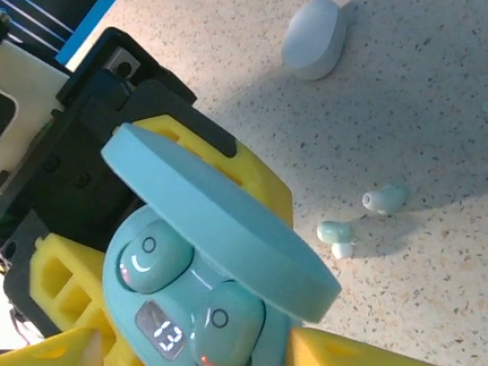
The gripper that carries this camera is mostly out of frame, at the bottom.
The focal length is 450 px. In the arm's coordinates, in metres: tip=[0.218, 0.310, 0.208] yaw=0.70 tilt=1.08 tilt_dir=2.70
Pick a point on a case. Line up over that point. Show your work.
Case: at (197, 364)
Spot straight below the gripper: (210, 353)
Gap right in the image: about -0.006 m
Gap up in the image: about -0.001 m
Image right, in the arm's axes = (cos(yaw), sin(yaw)) = (cos(0.70), sin(0.70)) = (0.765, 0.644)
Image up, in the arm's axes = (-sin(yaw), cos(yaw)) = (-0.644, 0.765)
Move = gap right * image right + gap up * image up = -0.006 * (0.765, 0.644) + (-0.001) * (-0.644, 0.765) = (-0.004, -0.005) m
Target = tip + move = (0.218, 0.310) + (-0.004, -0.005) = (0.214, 0.305) m
Distance to move = sqrt((-0.004)^2 + (-0.005)^2) = 0.006 m
Lined up before the move (within 0.02 m)? 0.006 < 0.02, so yes
